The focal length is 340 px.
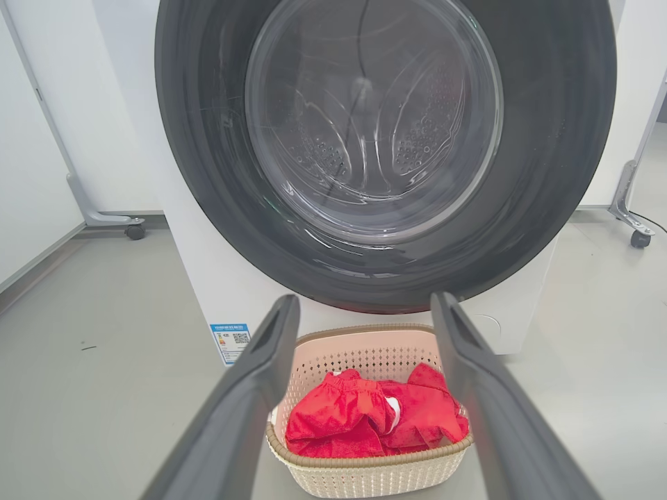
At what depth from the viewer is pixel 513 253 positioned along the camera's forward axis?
0.38m

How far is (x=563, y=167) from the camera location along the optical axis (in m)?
0.32

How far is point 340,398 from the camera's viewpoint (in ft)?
1.55

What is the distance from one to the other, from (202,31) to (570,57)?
1.184 feet

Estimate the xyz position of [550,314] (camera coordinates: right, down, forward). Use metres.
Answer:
(0.551, 0.165, 0.811)

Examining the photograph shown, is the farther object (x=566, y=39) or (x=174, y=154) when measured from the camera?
(x=174, y=154)

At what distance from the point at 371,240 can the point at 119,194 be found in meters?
1.11

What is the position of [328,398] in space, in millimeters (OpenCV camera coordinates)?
(-6, 212, 474)

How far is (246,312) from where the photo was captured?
0.60 metres

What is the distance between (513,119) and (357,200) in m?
0.22

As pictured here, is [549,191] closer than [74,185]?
Yes

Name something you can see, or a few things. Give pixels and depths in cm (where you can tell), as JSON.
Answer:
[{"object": "washing machine door", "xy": [540, 139], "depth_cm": 32.9}, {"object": "basket", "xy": [367, 480]}, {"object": "clothes", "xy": [374, 424], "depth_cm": 44.9}]

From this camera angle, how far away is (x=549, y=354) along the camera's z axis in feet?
2.32

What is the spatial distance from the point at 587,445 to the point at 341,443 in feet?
1.47

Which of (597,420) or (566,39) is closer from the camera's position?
(566,39)

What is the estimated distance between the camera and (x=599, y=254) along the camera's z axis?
39.46 inches

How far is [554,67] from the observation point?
299 mm

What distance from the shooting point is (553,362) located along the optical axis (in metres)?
0.69
